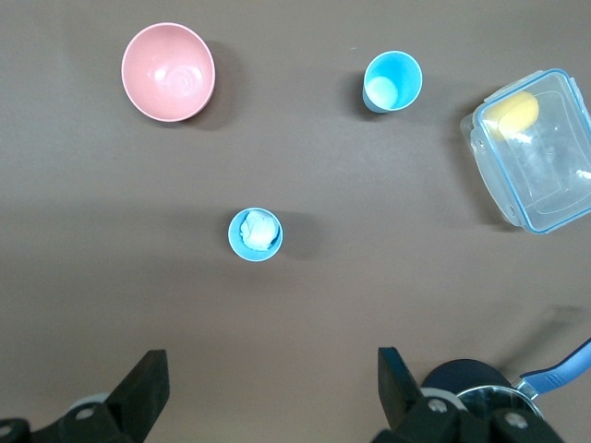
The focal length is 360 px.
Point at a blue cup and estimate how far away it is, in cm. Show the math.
Position in the image: (392, 80)
Edges: (392, 51), (392, 110)
Apparent span = 110 - 51 = 59 px
Physical span ≈ 8.5 cm
Distance = focal length * physical span / apparent span = 360 * 8.5 / 59 = 51.9 cm
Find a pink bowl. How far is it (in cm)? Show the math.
Position in the image: (167, 66)
Edges: (168, 23), (168, 121)
Apparent span = 121 - 23 = 98 px
Physical span ≈ 13.6 cm
Distance = focal length * physical span / apparent span = 360 * 13.6 / 98 = 50.0 cm
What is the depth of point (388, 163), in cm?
56.3
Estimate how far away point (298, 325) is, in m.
0.601
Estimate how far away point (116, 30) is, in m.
0.552
